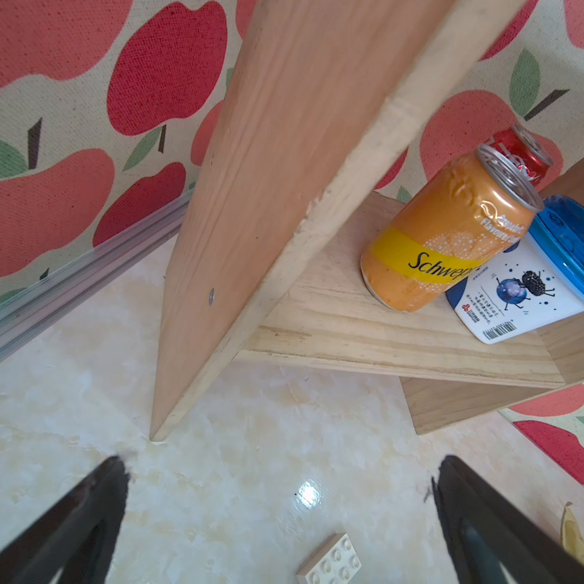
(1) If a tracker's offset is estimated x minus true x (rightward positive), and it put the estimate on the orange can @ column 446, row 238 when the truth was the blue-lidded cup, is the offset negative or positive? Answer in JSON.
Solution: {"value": "negative"}
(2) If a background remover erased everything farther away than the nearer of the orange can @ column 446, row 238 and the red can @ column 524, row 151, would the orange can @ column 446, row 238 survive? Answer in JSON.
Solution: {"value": "yes"}
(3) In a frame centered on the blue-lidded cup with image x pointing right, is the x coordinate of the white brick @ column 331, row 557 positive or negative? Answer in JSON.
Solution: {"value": "negative"}
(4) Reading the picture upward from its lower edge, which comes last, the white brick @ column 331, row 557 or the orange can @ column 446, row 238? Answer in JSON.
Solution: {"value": "the orange can"}
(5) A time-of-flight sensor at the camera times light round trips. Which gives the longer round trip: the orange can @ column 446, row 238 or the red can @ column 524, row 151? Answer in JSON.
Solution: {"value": "the red can"}
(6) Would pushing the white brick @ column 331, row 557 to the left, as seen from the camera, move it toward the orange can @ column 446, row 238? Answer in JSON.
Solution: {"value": "no"}
